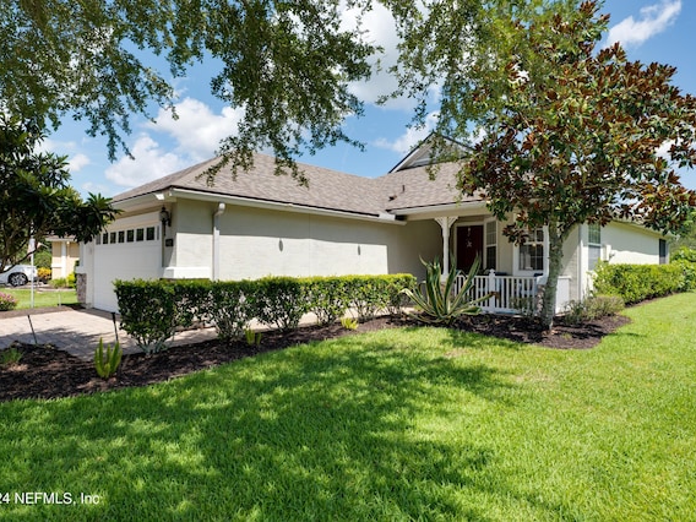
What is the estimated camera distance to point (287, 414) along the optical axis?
4012mm

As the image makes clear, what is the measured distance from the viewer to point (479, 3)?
188 inches

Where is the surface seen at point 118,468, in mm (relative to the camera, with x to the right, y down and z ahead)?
(-1784, 1614, 3018)

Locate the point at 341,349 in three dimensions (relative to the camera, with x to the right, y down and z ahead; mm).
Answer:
(-117, 1561, 6720)

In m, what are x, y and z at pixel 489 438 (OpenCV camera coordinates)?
(1.31, 1.64, 3.51)

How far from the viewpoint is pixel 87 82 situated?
245 inches

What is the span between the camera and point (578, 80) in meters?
7.12

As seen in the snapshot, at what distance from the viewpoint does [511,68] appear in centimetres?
622

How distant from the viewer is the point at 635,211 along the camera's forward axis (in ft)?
24.9

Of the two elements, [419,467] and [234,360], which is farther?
[234,360]

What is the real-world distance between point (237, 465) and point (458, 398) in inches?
103

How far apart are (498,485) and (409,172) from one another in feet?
49.6

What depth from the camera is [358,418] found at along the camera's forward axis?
12.8ft

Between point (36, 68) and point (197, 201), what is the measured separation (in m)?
3.73

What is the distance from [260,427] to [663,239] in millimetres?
26199

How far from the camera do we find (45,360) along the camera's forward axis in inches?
251

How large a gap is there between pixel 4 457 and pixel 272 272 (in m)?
7.35

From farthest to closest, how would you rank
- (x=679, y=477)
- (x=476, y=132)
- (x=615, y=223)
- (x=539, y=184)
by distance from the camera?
(x=615, y=223), (x=539, y=184), (x=476, y=132), (x=679, y=477)

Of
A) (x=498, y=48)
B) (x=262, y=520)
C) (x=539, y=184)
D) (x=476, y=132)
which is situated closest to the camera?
(x=262, y=520)

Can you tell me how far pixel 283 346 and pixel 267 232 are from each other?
4.15 metres

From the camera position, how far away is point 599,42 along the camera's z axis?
7.79 meters

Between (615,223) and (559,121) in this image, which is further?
(615,223)

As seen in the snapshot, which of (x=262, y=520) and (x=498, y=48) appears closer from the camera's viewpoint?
(x=262, y=520)
